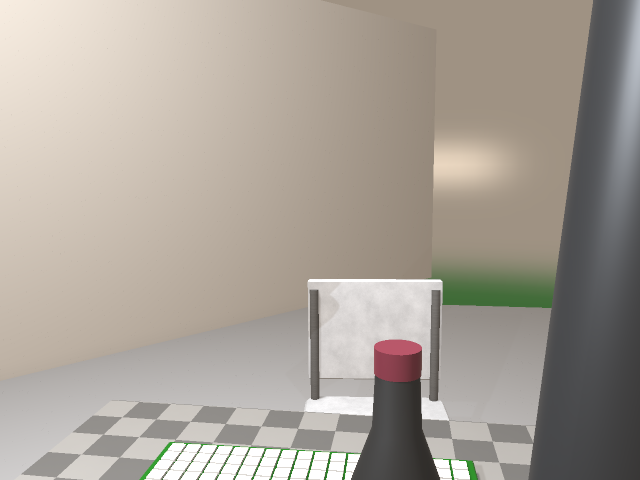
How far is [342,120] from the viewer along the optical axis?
472.7cm

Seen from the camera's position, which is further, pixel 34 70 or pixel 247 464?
pixel 34 70

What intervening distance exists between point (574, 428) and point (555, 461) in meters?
0.01

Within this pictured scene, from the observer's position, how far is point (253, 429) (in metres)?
0.72

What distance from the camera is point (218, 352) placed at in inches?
140.74

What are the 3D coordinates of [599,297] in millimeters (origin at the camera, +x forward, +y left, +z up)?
(153, -77, -16)

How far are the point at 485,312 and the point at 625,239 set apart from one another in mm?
4531

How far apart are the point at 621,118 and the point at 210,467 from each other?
1.878 ft

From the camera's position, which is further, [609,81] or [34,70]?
[34,70]

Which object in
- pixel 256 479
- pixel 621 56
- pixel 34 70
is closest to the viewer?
pixel 621 56

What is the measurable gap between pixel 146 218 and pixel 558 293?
366.6 centimetres

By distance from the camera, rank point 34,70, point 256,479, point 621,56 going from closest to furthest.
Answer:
point 621,56 < point 256,479 < point 34,70

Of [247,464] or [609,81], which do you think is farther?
[247,464]

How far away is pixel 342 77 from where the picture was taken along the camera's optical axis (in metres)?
4.68

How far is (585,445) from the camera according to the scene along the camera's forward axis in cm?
15.9

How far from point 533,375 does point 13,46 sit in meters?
3.42

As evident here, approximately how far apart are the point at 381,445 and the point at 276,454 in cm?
32.2

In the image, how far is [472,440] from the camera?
0.69 metres

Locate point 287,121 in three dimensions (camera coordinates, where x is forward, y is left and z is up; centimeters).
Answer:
(433.0, 25.5, 92.9)

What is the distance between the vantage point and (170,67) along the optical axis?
363.6 cm

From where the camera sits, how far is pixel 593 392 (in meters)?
0.16

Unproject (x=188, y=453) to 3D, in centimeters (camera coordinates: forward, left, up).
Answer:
(63.3, 15.1, -24.4)

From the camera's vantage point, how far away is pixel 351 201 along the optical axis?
16.069ft
